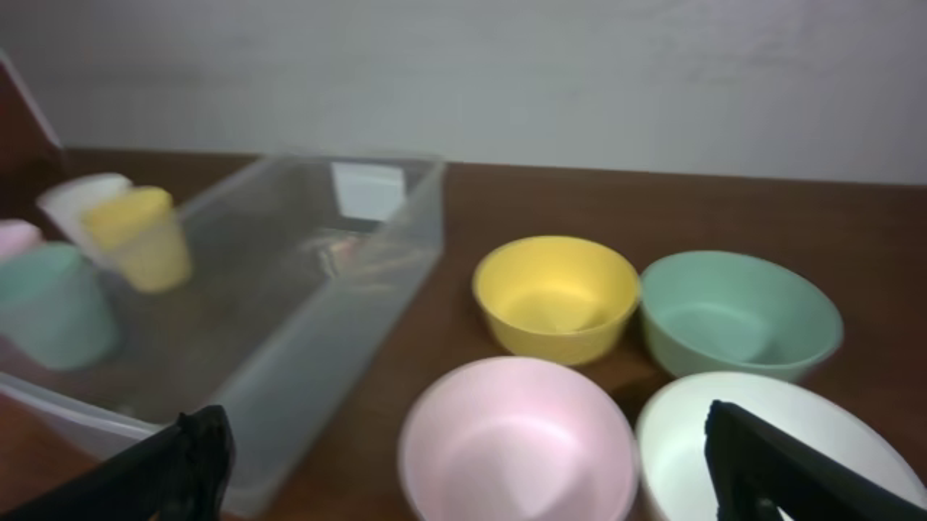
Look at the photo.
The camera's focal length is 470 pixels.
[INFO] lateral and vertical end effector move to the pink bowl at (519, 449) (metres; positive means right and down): 0.04, 0.16
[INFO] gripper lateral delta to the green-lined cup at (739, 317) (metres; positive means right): 0.22
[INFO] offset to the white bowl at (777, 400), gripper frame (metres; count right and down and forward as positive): 0.18, 0.11, 0.13
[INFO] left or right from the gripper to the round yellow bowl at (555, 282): right
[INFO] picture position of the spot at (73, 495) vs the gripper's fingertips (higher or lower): lower
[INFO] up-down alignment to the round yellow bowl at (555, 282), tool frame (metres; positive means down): 0.12
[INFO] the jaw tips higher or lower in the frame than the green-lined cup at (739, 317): lower
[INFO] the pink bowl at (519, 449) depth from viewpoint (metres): 0.29
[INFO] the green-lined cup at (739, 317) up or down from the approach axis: down
